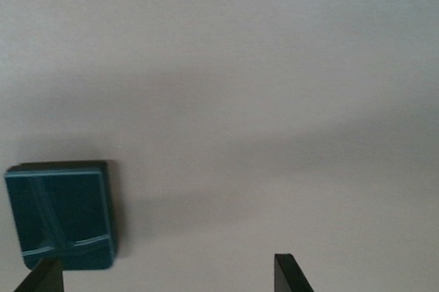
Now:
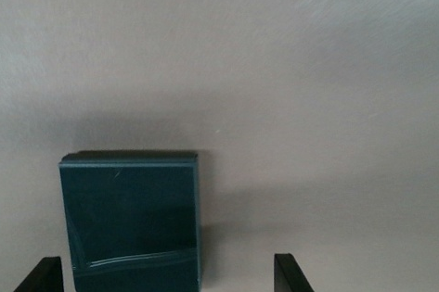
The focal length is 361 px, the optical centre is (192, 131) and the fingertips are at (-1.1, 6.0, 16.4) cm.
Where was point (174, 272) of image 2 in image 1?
[94, 250]
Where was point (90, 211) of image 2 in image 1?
[30, 208]
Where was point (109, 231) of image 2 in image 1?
[45, 222]
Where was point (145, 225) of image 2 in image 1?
[70, 218]
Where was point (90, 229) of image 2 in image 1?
[32, 221]
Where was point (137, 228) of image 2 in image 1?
[65, 220]
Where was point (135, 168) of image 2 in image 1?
[59, 176]
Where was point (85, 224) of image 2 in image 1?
[28, 218]
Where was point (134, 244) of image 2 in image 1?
[64, 232]
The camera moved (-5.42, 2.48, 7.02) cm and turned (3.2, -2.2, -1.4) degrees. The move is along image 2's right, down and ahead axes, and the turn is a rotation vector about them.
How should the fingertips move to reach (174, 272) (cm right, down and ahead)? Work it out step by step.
In image 1: (94, 250)
Lens distortion: small
Corrected for the turn = (94, 250) rotated by (-3.2, 2.2, 1.4) degrees = (104, 269)
Disparity in x = 104 - 174 = -70 px
Pixels from centre = 104 - 192 = -88 px
Depth = (focal length * move right - pixels from centre * move ahead) / disparity = (361 * (-5.42) - (-88) * 7.02) / (-70) = (-1956.62 - (-617.76)) / (-70) = -1338.86 / (-70) = 19.1 cm
Right of the camera = (x - centre x) * depth / focal length = (174 - 192) * 19.1 / 361 = -1.0 cm
Down from the camera = (y - centre y) * depth / focal length = (272 - 131) * 19.1 / 361 = 7.5 cm
Offset = (right, down, depth) - fingertips = (-1.0, 7.5, 19.1) - (-1.1, 6.0, 16.4) = (0.1, 1.5, 2.7) cm
Between the fingers? no
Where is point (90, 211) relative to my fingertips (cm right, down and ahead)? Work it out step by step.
In image 1: (30, 208)
Lens distortion: small
Corrected for the turn = (30, 208) rotated by (-3.2, 2.2, 1.4) degrees = (42, 224)
Disparity in x = 42 - 90 = -48 px
Pixels from centre = 42 - 192 = -150 px
Depth = (focal length * move right - pixels from centre * move ahead) / disparity = (361 * (-5.42) - (-150) * 7.02) / (-48) = (-1956.62 - (-1053)) / (-48) = -903.62 / (-48) = 18.8 cm
Right of the camera = (x - centre x) * depth / focal length = (90 - 192) * 18.8 / 361 = -5.3 cm
Down from the camera = (y - centre y) * depth / focal length = (211 - 131) * 18.8 / 361 = 4.2 cm
Offset = (right, down, depth) - fingertips = (-5.3, 4.2, 18.8) - (-1.1, 6.0, 16.4) = (-4.2, -1.8, 2.4) cm
Between the fingers? no
